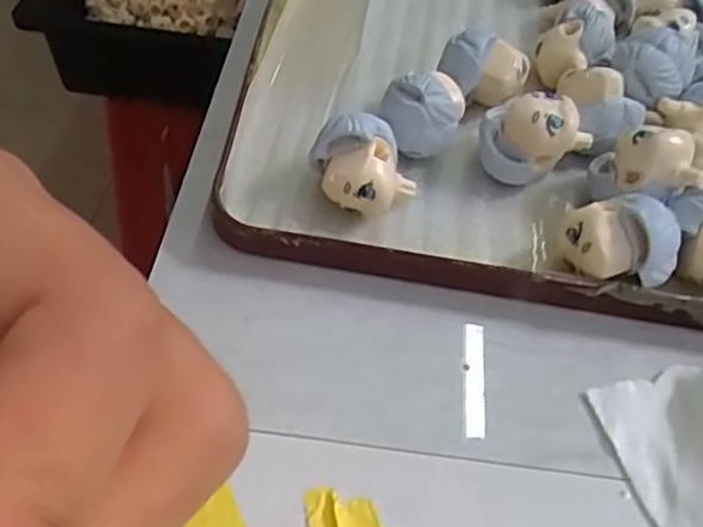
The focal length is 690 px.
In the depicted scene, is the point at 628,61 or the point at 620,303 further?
the point at 628,61

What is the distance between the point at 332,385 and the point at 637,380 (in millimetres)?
73

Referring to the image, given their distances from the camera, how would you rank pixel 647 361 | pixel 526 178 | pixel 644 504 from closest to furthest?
pixel 644 504
pixel 647 361
pixel 526 178

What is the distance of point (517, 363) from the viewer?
0.174 metres

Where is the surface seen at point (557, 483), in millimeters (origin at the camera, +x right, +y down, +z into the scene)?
(46, 49, 156)

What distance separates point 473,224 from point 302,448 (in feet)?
0.262

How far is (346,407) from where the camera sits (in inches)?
6.42

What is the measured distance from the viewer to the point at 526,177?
0.198 metres

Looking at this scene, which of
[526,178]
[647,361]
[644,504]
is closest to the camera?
[644,504]

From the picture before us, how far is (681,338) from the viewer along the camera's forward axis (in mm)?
180

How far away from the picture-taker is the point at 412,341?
174 mm

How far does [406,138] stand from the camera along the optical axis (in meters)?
0.199

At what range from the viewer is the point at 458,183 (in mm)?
201

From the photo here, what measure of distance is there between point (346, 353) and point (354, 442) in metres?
0.023

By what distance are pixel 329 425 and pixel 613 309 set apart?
79 millimetres

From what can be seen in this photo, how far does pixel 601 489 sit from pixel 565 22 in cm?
14.4

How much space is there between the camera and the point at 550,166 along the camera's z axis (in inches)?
7.74

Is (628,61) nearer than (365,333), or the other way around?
(365,333)

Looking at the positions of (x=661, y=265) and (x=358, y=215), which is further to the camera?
(x=358, y=215)

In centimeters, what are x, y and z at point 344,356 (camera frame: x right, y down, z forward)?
(-0.2, 2.3, 17.0)

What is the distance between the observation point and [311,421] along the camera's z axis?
160mm

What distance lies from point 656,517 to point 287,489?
0.260 feet

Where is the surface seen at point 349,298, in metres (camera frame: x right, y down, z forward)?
(0.000, 0.009, 0.181)
